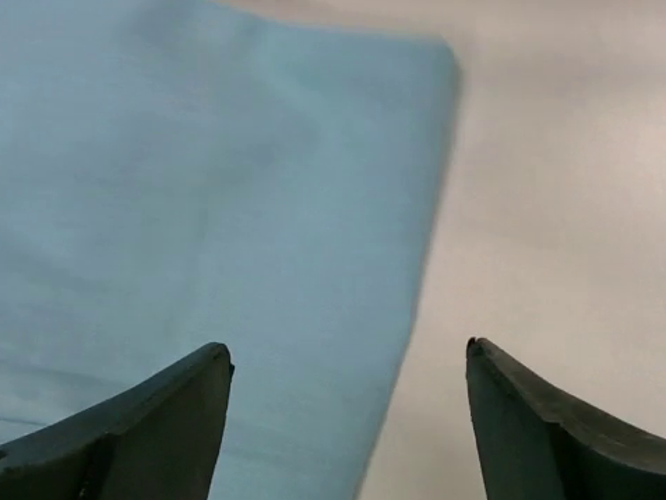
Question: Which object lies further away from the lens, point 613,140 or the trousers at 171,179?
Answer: trousers at 171,179

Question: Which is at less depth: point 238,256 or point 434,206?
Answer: point 434,206

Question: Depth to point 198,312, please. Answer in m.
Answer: 0.368

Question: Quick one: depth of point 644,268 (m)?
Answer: 0.238

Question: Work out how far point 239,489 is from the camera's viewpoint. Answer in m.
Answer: 0.353

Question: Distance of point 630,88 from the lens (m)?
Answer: 0.244

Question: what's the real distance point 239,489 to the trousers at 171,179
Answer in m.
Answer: 0.211

